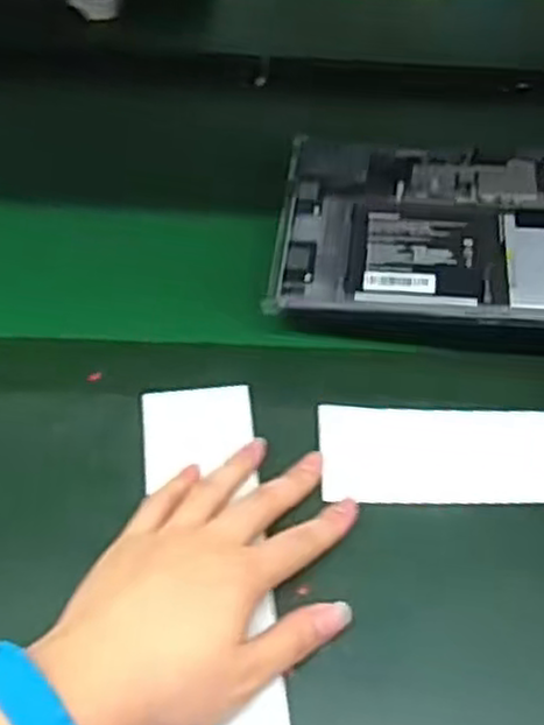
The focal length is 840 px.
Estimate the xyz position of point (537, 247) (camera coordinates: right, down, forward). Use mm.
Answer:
(168, -73, 525)

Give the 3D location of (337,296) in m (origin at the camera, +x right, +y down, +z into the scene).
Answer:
(0.040, -0.041, 0.513)

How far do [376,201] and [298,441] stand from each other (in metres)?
0.19

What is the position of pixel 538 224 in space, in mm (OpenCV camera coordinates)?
(174, -90, 542)

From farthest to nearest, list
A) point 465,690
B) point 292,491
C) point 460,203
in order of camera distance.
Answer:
point 460,203
point 292,491
point 465,690

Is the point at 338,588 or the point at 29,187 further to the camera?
the point at 29,187

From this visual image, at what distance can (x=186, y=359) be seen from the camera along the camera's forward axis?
490 mm

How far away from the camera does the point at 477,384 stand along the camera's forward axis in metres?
0.48

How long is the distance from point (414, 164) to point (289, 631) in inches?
13.36

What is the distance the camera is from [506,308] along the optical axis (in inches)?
19.41

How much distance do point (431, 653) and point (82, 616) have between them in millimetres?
160

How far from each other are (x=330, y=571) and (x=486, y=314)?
179 mm

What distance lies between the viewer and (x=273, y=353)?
49.6cm

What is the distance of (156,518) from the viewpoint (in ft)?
1.36

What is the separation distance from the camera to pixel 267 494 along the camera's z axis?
427 mm

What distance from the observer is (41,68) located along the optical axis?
2.613ft

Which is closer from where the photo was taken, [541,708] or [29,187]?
[541,708]

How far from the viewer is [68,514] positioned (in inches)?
17.36

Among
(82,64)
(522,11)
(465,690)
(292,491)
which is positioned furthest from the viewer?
(522,11)

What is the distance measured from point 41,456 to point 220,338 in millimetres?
121

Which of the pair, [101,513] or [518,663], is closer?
[518,663]

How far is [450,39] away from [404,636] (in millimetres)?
939

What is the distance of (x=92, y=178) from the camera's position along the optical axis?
910 millimetres
